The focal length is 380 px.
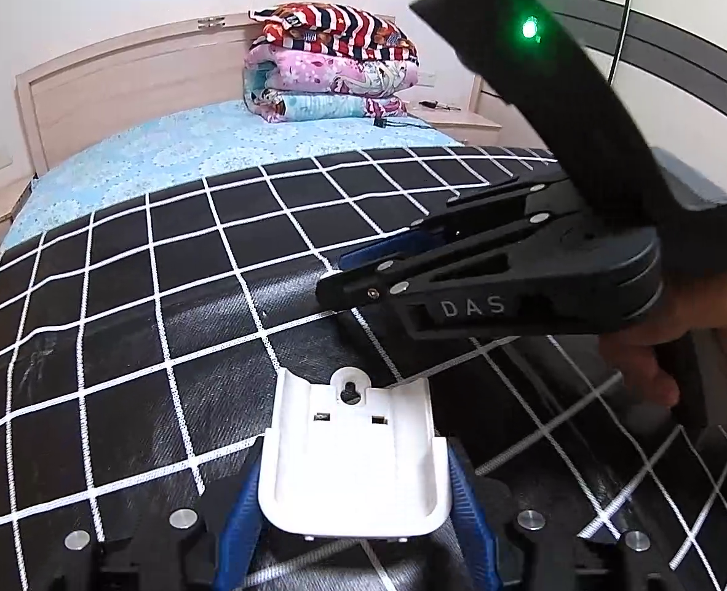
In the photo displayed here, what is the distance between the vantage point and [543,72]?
7.4 cm

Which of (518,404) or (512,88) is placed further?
(518,404)

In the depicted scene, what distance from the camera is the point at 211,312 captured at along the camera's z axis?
0.597 feet

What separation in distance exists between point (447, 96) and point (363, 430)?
2.365 m

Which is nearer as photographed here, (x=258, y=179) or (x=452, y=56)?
(x=258, y=179)

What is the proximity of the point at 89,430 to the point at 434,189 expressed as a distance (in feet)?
0.967

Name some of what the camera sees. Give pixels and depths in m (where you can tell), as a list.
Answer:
- blue sheet (248, 135): 1.178 m
- wardrobe (703, 55)
- black checked cloth (113, 313): 0.174 m

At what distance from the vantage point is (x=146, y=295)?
0.613ft

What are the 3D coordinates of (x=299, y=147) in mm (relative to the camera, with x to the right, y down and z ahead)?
(-193, -461, 1095)

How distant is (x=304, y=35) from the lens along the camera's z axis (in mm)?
1135

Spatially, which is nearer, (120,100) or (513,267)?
(513,267)

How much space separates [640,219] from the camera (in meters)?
0.080

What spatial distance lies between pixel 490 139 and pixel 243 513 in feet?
7.185

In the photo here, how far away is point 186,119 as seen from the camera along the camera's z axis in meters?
1.358

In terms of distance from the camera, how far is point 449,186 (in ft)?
1.039

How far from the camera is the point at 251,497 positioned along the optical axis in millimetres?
83

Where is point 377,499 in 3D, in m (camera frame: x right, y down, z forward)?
(0.004, 0.058, 0.096)

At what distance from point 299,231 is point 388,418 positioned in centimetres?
15.0
